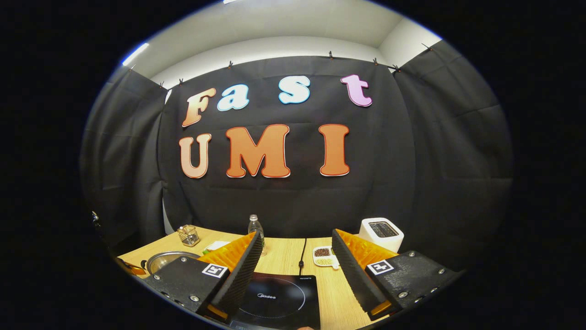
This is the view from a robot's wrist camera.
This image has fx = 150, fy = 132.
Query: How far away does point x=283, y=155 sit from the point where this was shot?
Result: approx. 72.8 centimeters
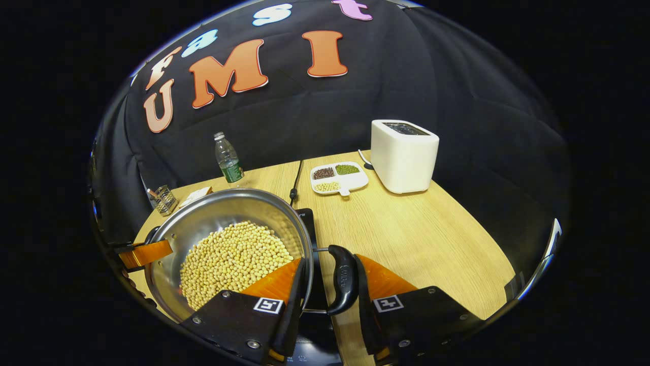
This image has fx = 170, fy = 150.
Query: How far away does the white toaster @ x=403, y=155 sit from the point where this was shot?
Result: approx. 28.6 centimeters
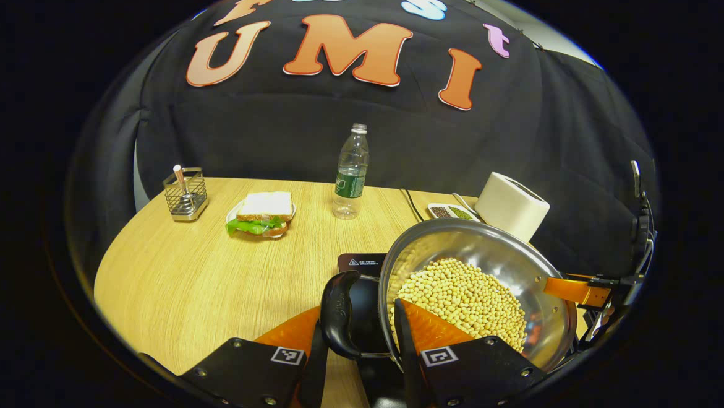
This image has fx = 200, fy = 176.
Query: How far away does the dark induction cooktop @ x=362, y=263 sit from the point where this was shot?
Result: approx. 25.4 centimeters
